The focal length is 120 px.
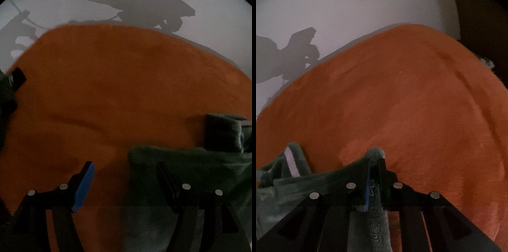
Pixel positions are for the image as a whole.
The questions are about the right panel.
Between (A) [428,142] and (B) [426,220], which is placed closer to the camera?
(B) [426,220]

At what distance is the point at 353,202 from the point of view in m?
0.065

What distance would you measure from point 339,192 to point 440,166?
0.138 meters

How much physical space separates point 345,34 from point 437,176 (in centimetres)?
73.9

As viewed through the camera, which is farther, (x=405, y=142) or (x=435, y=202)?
(x=405, y=142)

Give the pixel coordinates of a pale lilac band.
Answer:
[291, 164]

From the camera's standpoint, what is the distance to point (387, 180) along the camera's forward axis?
0.089 m

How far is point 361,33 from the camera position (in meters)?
0.515

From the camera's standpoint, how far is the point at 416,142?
0.178 metres

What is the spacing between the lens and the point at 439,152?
0.158 meters

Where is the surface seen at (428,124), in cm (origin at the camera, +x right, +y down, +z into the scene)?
(7.8, -0.4, 18.7)

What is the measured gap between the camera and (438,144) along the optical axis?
0.540 feet

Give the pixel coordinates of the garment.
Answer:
(301, 186)

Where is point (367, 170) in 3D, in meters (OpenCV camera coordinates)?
(-0.012, 0.039, 0.098)

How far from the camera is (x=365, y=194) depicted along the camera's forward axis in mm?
72

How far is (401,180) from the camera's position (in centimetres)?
15.5

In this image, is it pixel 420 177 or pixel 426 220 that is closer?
pixel 426 220

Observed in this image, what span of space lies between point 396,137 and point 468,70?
24.1 cm

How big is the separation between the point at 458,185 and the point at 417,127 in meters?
0.113
